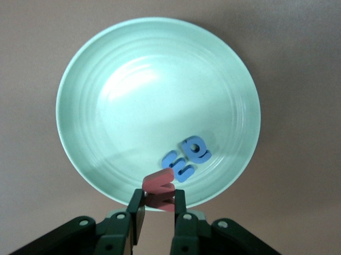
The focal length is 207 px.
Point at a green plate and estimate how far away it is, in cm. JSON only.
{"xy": [106, 74], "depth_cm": 20.5}
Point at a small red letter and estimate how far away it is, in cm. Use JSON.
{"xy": [159, 187], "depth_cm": 15.1}
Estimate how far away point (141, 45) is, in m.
0.192
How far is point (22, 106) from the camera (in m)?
0.227
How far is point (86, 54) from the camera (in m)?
0.183
